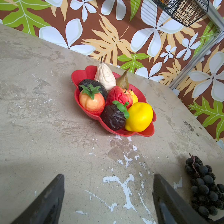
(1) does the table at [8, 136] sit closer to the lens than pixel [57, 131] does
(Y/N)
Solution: Y
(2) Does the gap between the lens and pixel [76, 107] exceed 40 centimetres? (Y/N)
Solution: N
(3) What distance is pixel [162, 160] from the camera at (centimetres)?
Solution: 34.0 centimetres from the camera.
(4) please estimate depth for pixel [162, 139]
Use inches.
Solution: Estimated at 16.0 inches.
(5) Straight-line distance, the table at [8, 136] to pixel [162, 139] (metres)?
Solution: Somewhere around 0.390 metres.
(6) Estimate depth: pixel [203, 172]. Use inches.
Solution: About 12.2 inches from the camera.
